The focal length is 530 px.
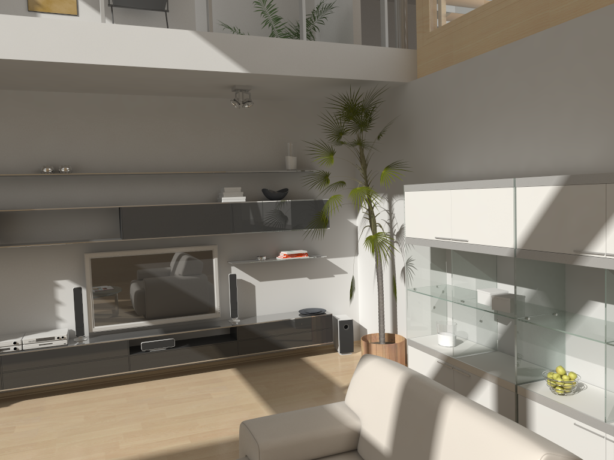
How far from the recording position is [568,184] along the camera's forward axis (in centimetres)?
281

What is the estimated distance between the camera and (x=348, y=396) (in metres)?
2.76

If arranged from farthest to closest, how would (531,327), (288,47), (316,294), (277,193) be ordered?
(316,294), (277,193), (288,47), (531,327)

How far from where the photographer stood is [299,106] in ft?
18.5

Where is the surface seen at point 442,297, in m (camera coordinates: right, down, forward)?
(1.00, 0.50, 3.91)

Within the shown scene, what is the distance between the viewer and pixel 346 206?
5.90 meters

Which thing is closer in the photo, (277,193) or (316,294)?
(277,193)

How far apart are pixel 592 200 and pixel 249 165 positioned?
348cm

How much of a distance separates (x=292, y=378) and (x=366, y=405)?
2.47 m

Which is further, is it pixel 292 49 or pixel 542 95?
pixel 292 49

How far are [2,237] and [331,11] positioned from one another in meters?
4.10

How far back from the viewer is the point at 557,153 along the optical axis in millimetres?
3352

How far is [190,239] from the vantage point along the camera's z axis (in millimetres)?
5270

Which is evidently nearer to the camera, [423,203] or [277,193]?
[423,203]

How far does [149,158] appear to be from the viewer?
16.7 ft

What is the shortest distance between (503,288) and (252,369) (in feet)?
8.48

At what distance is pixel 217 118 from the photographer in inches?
209

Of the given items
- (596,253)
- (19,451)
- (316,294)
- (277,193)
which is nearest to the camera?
(596,253)

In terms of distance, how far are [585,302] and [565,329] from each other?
407 millimetres

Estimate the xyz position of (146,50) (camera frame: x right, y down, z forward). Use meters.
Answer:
(-1.21, -1.35, 3.99)

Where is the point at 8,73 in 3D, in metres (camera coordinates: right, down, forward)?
(-2.28, -1.19, 4.06)

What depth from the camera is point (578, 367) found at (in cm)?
329

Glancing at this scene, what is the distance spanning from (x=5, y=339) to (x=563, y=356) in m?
4.36
